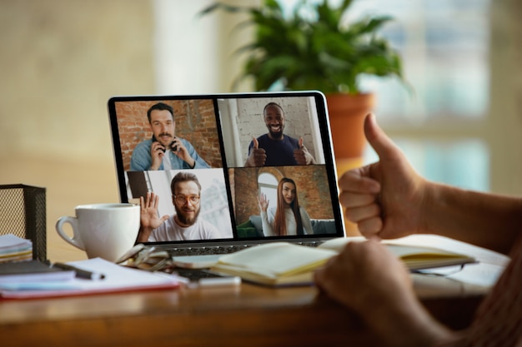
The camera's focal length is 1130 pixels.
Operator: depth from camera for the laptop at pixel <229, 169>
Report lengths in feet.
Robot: Around 4.8 feet
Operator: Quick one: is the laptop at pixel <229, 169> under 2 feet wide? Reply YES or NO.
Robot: YES
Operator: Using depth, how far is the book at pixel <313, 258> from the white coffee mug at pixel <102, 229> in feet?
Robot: Around 0.9 feet
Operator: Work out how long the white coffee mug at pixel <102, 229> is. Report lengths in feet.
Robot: Around 0.3 feet
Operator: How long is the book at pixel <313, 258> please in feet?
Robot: Around 1.0 feet
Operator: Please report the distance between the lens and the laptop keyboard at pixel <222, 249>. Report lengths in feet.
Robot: Around 4.6 feet
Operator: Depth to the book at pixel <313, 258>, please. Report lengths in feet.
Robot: Around 4.1 feet
